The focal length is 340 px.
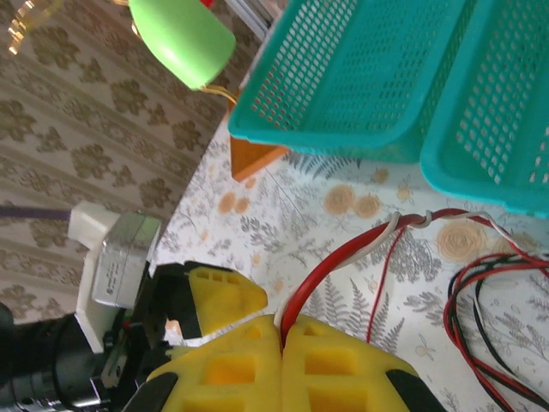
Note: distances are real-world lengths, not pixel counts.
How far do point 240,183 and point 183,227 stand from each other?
0.147 meters

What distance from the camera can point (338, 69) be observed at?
0.507 meters

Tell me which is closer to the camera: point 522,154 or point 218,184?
point 522,154

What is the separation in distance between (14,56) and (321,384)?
2.211 feet

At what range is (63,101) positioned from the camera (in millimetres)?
570

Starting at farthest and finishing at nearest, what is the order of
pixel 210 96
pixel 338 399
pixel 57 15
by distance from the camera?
1. pixel 210 96
2. pixel 57 15
3. pixel 338 399

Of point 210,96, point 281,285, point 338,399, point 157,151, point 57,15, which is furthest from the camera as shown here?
point 210,96

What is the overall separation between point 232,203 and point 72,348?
14.24 inches

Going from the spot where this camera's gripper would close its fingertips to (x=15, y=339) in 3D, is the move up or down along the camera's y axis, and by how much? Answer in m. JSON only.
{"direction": "down", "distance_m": 0.045}

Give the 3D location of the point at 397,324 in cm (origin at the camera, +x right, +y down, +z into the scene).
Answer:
(11.2, 11.1, 30.9)

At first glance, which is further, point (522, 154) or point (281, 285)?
point (281, 285)

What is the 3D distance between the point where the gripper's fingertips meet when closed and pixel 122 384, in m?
0.148

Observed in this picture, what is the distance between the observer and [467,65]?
0.250 metres

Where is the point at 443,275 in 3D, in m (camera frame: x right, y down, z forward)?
(0.150, 0.063, 0.301)

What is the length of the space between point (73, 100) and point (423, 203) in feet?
1.928

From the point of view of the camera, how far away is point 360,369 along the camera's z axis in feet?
0.214

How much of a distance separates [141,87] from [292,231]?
1.444 ft

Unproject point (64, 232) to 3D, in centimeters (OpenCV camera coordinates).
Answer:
(-38.9, 4.8, 60.8)

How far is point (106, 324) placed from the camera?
0.648 feet

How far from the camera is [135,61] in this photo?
0.630m

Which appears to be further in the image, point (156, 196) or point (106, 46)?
point (156, 196)

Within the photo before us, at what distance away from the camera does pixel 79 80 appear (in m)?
0.579

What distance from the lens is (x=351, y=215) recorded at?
1.283ft

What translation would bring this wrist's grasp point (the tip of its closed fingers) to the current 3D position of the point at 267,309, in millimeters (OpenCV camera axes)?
(-13, 92, 320)

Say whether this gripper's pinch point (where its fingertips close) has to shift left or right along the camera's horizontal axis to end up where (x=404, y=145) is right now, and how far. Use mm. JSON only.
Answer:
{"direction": "right", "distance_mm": 108}

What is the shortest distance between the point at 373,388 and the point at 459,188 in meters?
0.194

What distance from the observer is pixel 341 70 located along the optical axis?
19.74 inches
